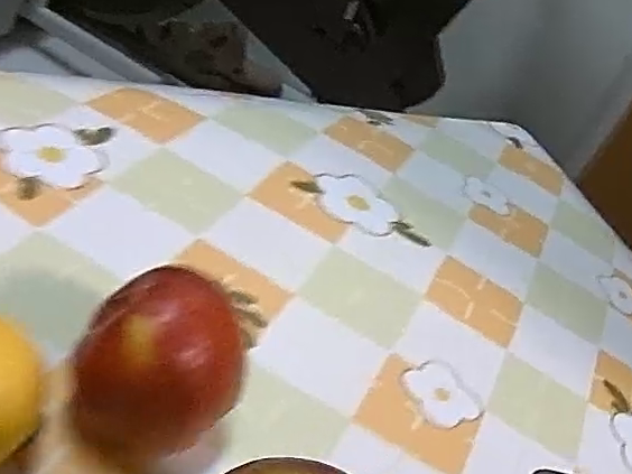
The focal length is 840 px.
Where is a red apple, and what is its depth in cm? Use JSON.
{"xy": [159, 365], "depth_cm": 28.1}
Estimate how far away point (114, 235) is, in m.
0.39
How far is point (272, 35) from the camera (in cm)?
131.9
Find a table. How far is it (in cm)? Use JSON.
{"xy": [381, 287], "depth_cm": 43.7}
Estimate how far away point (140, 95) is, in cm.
49.2
